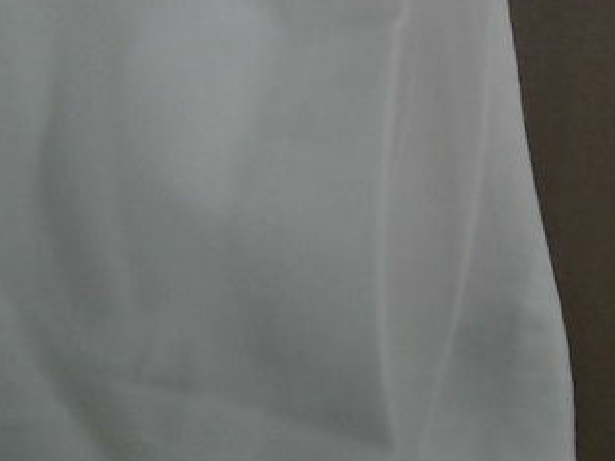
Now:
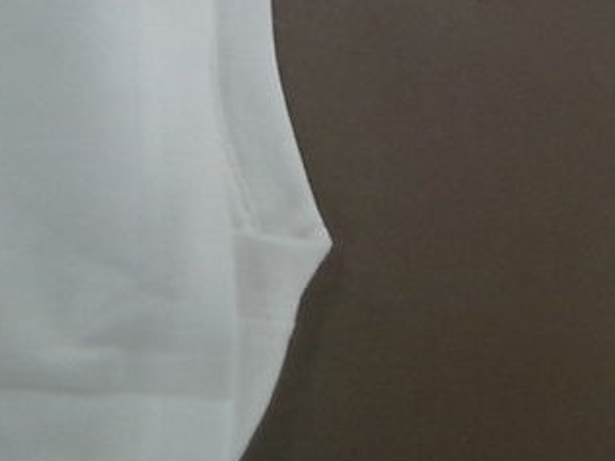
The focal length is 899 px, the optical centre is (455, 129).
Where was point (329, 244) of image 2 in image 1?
out of view
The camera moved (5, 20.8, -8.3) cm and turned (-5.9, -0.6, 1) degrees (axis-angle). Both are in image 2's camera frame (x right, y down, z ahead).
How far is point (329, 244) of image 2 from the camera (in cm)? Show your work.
Match in image 1: out of view, so can't triangulate
Depth: about 23.5 cm
